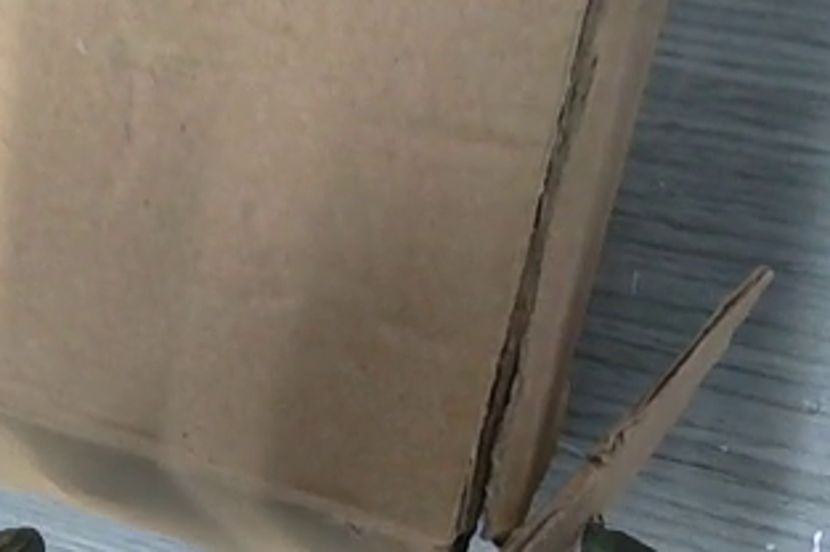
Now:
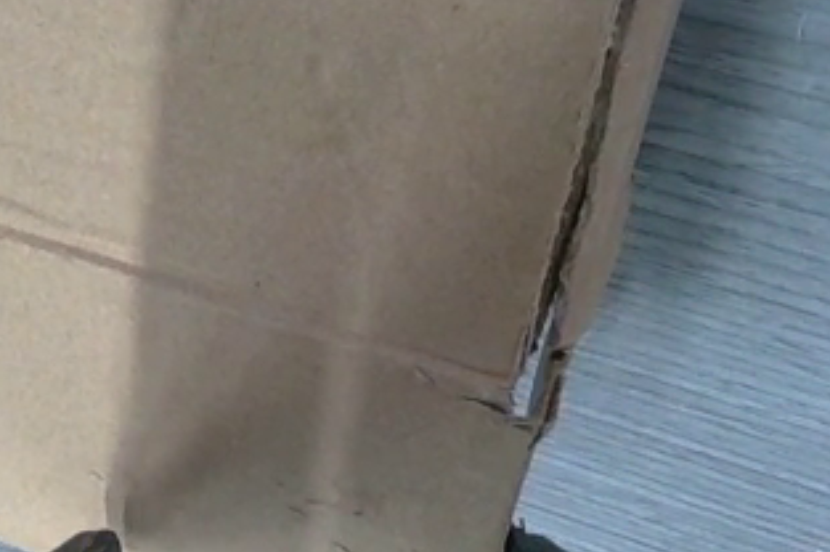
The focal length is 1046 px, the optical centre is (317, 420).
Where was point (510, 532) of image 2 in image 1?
on the gripper
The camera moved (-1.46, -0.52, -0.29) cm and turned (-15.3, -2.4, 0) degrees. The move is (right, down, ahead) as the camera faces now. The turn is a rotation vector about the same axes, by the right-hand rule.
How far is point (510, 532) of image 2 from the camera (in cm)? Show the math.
Match in image 1: it moves with the camera, so can't triangulate
Depth ≈ 13.7 cm
